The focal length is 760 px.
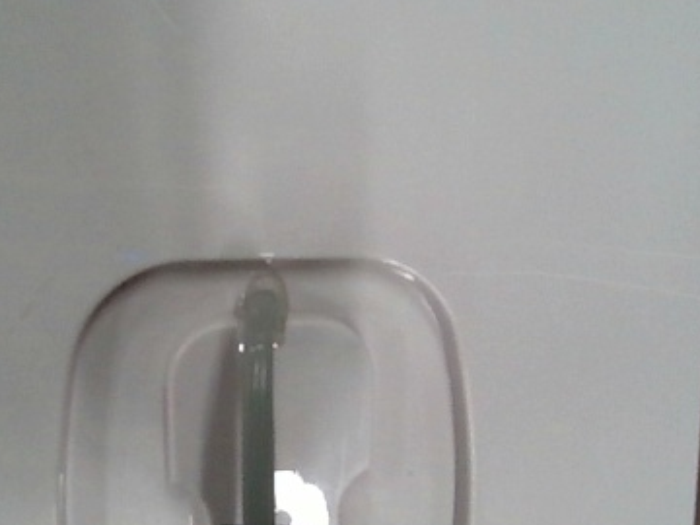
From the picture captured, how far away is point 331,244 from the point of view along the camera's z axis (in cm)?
18.1

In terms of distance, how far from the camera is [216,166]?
0.173 metres

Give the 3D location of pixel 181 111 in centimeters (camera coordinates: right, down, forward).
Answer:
(-3.8, -3.4, 17.1)

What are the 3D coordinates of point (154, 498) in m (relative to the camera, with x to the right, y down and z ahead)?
(-0.047, 0.056, 0.174)

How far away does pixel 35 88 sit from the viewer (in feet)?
0.543

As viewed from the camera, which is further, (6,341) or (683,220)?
(683,220)

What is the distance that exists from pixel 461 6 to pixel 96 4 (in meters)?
0.084

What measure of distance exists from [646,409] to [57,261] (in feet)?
0.487

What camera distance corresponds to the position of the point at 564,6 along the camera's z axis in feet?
0.583

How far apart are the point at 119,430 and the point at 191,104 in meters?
0.078

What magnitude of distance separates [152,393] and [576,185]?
4.37 inches

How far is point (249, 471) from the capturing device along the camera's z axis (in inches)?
6.37

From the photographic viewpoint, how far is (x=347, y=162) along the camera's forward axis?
18.0 cm

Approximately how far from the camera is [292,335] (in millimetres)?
181

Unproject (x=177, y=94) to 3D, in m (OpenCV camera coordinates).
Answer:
(-0.039, -0.038, 0.171)

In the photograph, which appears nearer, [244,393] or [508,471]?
[244,393]

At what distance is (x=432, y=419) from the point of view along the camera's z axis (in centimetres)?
19.1

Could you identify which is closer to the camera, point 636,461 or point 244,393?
point 244,393

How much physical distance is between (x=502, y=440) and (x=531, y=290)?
0.132ft

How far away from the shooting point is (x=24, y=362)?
0.548ft
